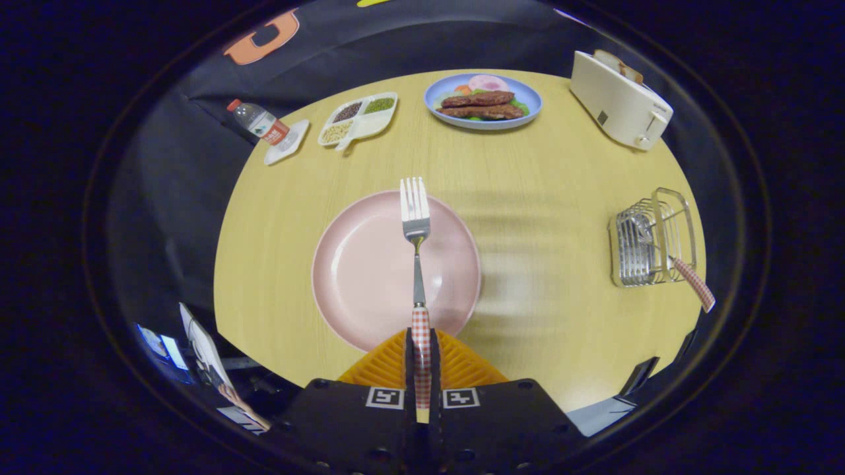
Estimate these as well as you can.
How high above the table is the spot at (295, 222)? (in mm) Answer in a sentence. Measured up from the table, the spot at (295, 222) is at 0 millimeters.
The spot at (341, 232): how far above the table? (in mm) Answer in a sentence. Relative to the table, the height of the spot at (341, 232) is 16 millimeters.
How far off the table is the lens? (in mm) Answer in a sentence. The lens's height over the table is 236 millimeters.
